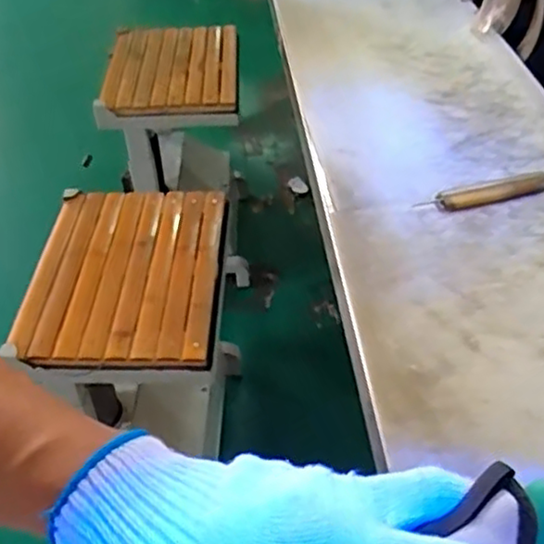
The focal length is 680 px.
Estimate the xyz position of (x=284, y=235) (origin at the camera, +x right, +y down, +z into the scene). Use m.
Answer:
(0.035, -0.099, 1.873)

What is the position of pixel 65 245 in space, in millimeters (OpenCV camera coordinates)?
(-334, -43, 1095)

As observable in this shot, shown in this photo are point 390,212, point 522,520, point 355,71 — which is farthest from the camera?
point 355,71

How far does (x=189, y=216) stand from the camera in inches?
44.52

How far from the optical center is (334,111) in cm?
88.2

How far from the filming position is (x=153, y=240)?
1.09 metres

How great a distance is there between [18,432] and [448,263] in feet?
1.52

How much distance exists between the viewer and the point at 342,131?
2.743 ft

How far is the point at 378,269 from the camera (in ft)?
2.14

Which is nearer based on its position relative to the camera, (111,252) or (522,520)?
(522,520)

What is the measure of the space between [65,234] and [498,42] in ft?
2.37

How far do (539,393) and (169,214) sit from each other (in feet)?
2.40

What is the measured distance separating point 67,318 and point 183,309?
168mm

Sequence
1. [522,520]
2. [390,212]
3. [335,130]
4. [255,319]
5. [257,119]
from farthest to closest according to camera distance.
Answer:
1. [257,119]
2. [255,319]
3. [335,130]
4. [390,212]
5. [522,520]

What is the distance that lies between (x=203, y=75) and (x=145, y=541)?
1.33 meters

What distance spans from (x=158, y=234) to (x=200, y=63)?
1.873ft

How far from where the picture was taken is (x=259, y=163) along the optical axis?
2.20 m

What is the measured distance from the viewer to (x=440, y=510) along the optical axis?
0.28 meters

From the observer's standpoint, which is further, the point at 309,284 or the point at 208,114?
the point at 309,284

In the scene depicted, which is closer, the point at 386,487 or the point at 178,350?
the point at 386,487

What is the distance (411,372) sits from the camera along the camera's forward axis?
1.859 ft

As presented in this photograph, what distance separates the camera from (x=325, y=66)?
3.231ft

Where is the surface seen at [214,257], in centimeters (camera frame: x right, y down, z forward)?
(-9.0, -2.3, 106.5)
